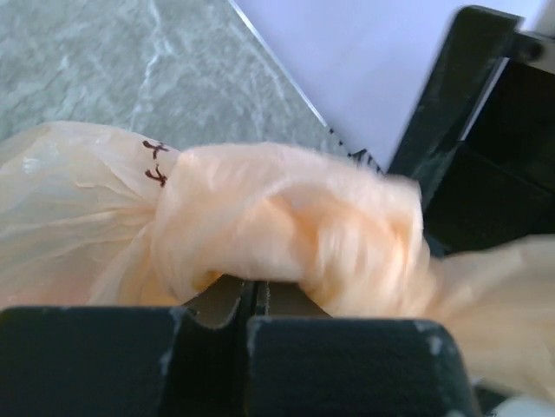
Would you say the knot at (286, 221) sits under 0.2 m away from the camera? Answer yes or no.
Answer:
yes
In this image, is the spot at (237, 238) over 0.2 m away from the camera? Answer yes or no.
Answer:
no
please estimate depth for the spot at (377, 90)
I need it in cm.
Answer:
57.2 cm
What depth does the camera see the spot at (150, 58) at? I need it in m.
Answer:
0.351 m
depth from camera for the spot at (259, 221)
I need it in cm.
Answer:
10.3 cm
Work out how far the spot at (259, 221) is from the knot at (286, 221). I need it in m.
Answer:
0.008 m
